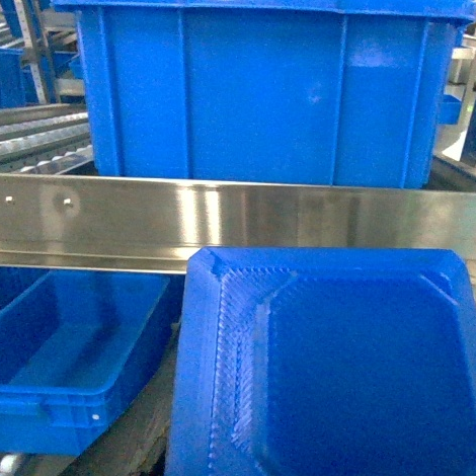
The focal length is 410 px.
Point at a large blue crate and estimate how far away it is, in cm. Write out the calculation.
Location: (262, 86)
Edge pixels: (84, 78), (442, 92)
Apparent size = √((442 − 84)² + (92 − 78)²) = 358 px
Real size ≈ 31.1 cm
Depth = focal length × real size / apparent size = 410 × 31.1 / 358 = 35.6 cm
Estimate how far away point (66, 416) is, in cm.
68.2
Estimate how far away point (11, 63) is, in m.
1.145
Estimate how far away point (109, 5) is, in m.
0.327
